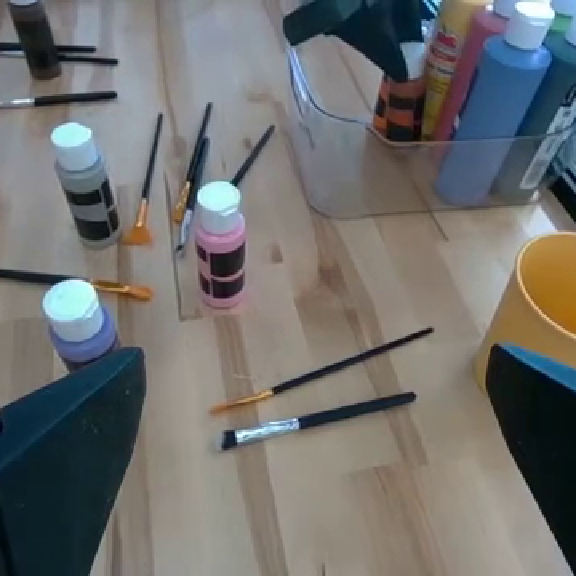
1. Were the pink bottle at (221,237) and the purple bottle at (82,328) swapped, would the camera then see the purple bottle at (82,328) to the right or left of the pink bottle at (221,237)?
Right.
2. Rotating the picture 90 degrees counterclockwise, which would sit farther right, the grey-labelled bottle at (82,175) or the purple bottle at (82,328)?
The purple bottle.
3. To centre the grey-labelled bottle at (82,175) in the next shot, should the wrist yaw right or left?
Left.
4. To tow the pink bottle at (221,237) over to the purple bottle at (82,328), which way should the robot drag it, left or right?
Left.
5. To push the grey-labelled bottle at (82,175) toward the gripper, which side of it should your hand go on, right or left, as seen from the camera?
Left.
